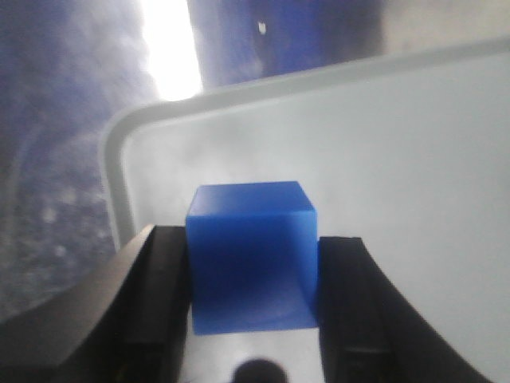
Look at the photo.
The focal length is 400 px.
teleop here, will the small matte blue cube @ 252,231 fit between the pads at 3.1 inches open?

Yes.

